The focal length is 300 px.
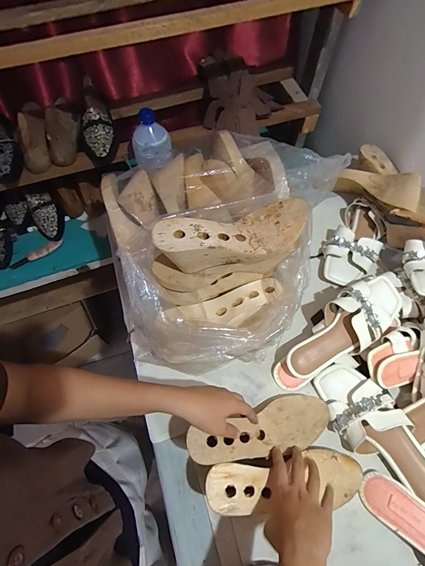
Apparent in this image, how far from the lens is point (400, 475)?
0.455 m

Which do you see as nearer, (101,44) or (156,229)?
(156,229)

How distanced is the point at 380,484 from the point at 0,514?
0.494 metres

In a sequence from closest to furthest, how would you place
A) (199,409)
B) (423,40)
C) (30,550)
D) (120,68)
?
(30,550), (199,409), (423,40), (120,68)

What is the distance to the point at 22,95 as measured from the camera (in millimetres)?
909

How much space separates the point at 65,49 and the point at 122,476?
69.8cm

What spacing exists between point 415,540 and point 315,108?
2.964ft

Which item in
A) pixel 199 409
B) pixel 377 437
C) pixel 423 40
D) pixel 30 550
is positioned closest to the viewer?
pixel 30 550

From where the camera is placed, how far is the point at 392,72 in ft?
2.185

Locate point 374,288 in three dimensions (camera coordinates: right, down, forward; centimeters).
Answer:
(29.0, 1.0, 53.8)

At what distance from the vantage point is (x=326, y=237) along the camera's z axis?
0.680 m

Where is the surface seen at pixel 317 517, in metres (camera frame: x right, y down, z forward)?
(0.127, 0.282, 0.361)

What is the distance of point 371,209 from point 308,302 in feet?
0.873

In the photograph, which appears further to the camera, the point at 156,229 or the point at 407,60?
the point at 407,60

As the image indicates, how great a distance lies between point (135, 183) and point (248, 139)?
0.861 ft

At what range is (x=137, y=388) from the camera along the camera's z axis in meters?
0.388

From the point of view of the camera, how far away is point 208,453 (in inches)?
16.34

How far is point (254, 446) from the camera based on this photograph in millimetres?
453

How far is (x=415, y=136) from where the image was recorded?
2.119ft

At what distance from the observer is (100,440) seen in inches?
20.51

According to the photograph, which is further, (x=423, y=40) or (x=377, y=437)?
(x=423, y=40)

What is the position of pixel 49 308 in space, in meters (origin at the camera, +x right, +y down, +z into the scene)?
(-0.642, 0.101, 1.182)

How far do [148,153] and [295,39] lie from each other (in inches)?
21.09
